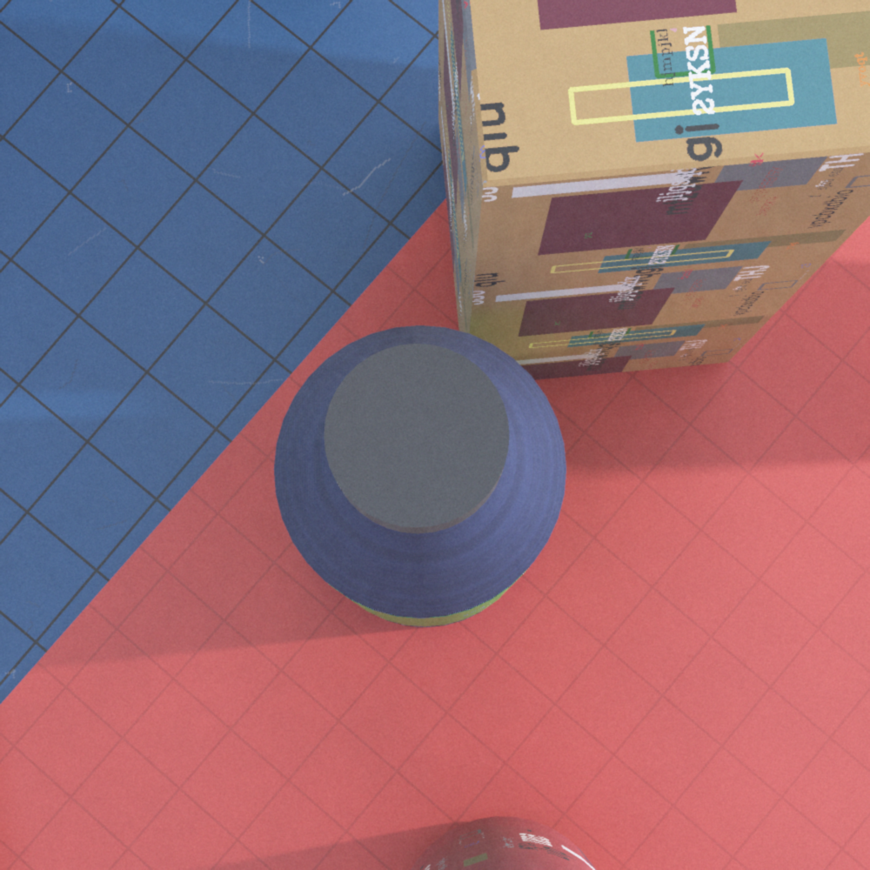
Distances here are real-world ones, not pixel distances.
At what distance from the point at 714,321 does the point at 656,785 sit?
122mm

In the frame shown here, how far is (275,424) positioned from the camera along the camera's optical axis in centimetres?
43.0

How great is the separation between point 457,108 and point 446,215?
122mm

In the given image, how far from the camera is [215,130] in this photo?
44.2 centimetres

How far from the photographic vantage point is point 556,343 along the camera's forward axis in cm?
38.1

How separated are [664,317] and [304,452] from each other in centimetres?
9.9

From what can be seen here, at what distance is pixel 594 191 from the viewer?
0.257 m

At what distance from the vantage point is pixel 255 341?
0.434m

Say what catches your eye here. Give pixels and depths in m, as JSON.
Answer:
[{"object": "bottle", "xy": [420, 473], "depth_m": 0.268}]

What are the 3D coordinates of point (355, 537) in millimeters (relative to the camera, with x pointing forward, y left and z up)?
(295, 14, -18)

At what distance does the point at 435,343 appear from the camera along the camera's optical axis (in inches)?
12.13

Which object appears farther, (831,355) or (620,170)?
(831,355)

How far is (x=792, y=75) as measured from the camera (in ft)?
0.821

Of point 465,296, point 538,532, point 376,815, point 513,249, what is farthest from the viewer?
point 376,815

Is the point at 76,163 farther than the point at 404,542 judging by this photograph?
Yes

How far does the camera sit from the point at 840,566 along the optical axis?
1.393 ft

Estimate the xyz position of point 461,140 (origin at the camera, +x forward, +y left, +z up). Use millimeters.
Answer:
(309, -5, 55)

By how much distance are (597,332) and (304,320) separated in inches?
3.71
